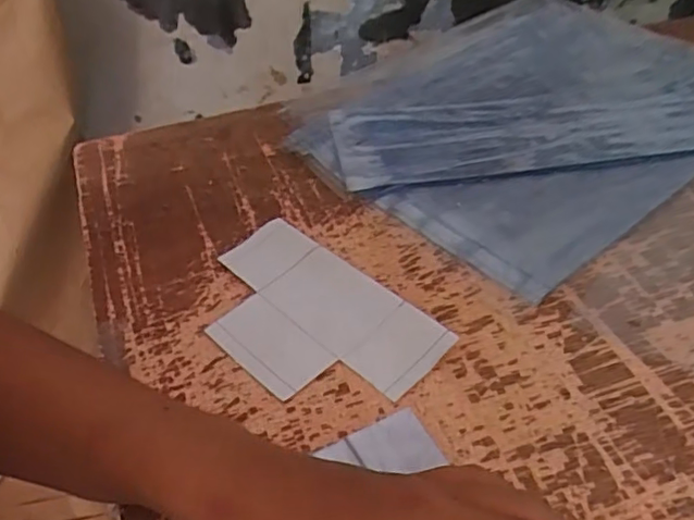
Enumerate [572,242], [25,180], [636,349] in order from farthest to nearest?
1. [25,180]
2. [572,242]
3. [636,349]

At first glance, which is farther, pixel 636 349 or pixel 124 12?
pixel 124 12

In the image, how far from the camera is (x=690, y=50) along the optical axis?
61.9 centimetres

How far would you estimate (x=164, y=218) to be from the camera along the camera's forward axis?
19.02 inches

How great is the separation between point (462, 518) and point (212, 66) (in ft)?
2.823

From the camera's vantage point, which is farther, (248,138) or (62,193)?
(62,193)

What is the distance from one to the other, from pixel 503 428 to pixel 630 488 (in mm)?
68

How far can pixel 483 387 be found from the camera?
1.176 feet

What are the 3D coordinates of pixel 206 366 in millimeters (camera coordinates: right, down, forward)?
(-87, 66, 372)

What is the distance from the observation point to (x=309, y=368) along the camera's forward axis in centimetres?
36.8

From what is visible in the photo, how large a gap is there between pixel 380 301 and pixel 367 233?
7.9 centimetres

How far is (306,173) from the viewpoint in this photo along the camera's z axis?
0.519 meters

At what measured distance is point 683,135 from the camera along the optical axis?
1.747ft

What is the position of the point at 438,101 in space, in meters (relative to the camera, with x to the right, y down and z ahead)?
(0.081, -0.140, 0.574)

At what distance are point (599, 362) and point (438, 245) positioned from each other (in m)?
0.135

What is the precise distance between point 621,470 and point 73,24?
0.910 metres

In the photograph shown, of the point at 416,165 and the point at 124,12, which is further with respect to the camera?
the point at 124,12

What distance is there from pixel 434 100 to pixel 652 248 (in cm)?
23.1

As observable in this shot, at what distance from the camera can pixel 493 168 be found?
1.651 ft

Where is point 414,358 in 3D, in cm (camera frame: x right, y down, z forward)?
(4.0, 6.0, 36.8)

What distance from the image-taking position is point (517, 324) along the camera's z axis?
0.393 metres

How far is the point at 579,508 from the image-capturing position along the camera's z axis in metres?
0.303

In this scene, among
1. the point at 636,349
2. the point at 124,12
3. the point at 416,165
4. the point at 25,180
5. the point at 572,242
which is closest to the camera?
the point at 636,349
